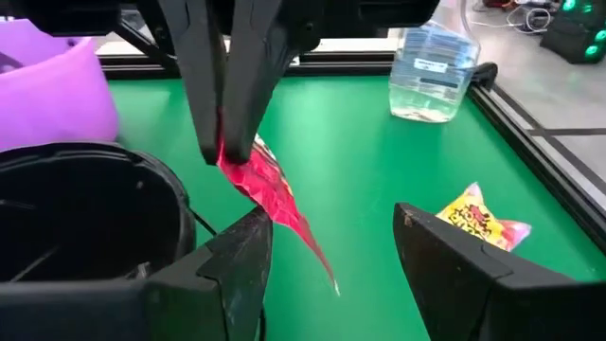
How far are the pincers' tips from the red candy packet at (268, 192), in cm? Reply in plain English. The distance separating the red candy packet at (268, 192) from the fingertips is 2.5 cm.
